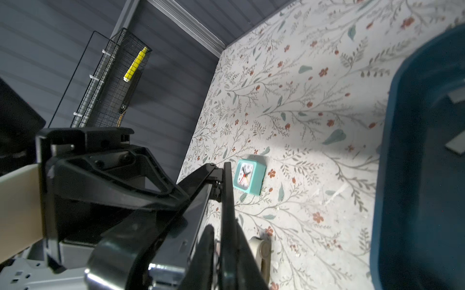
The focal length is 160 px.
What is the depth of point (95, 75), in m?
0.54
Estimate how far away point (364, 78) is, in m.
0.24
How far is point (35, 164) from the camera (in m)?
0.12
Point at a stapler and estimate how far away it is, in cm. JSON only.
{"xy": [263, 256], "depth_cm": 26.1}
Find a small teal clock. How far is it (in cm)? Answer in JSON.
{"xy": [248, 177], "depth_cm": 33.0}
